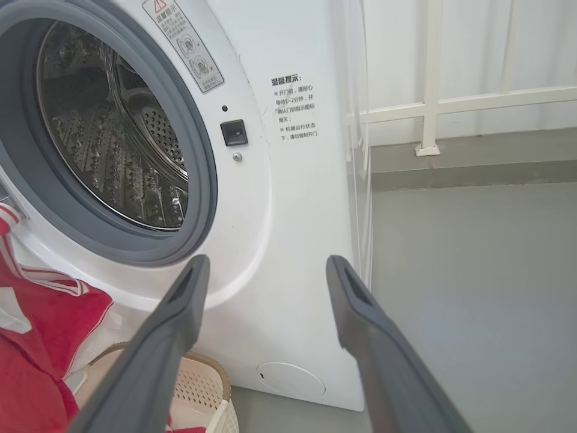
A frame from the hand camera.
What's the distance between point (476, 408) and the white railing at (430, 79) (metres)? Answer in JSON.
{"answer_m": 0.823}
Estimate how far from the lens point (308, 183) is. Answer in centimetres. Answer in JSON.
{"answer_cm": 24.7}
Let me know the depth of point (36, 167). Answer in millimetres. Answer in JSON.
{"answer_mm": 392}
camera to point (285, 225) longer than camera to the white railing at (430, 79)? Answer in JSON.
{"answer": false}
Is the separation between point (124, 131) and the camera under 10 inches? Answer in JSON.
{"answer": false}
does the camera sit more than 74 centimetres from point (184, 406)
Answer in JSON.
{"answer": false}
